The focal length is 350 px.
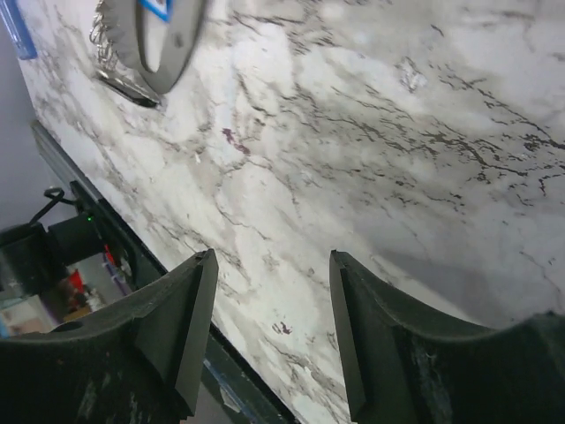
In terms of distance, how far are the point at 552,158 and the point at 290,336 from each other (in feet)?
0.622

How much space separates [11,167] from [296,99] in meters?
0.722

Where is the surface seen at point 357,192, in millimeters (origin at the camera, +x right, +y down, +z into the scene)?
(32, -10, 150)

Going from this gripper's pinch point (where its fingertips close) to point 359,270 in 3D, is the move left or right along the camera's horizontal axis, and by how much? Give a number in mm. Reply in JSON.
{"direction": "right", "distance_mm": 30}

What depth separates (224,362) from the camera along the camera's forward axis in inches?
14.36

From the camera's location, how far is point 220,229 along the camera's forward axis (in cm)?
25.4

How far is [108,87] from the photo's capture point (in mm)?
304

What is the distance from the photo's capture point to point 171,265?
36.4 centimetres

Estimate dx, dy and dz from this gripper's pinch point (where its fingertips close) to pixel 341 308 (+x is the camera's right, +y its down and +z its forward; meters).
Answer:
(0.025, 0.013, -0.030)

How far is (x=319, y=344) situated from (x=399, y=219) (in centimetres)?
11.4

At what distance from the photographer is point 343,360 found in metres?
0.116

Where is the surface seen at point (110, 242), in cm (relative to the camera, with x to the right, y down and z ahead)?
(-24.9, 4.0, 49.0)

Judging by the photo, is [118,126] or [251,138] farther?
[118,126]

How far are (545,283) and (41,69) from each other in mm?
565

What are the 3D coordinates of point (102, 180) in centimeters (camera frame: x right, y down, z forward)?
(-23.0, -4.3, 43.3)

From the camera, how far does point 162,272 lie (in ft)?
1.359

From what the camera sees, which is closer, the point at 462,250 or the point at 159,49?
the point at 462,250

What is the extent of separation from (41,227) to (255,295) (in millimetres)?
367

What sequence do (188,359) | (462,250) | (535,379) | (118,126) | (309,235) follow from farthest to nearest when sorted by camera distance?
1. (118,126)
2. (309,235)
3. (462,250)
4. (188,359)
5. (535,379)

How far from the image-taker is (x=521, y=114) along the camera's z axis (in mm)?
98

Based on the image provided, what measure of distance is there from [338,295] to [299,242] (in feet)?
0.231

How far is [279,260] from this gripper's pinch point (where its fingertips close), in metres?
0.066

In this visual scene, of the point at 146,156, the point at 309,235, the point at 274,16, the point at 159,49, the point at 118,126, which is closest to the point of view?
the point at 274,16

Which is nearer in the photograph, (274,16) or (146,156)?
(274,16)

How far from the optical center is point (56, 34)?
1.158ft

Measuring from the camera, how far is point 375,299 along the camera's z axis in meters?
0.088

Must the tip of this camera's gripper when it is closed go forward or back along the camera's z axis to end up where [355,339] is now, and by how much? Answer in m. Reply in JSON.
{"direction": "back", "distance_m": 0.054}
